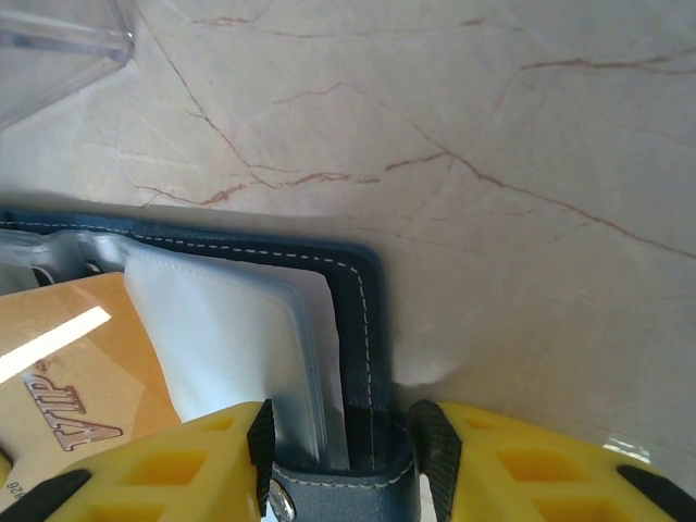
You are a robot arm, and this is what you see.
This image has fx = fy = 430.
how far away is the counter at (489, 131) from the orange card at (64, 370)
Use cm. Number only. 11.4
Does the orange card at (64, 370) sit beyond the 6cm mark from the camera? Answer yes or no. Yes
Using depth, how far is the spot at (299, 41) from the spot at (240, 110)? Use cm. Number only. 1.7
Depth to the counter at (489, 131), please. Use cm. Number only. 6.0
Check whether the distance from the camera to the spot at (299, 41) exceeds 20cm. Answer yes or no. No
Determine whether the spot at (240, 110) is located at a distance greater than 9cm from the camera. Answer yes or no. No
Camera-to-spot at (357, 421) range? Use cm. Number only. 8.7
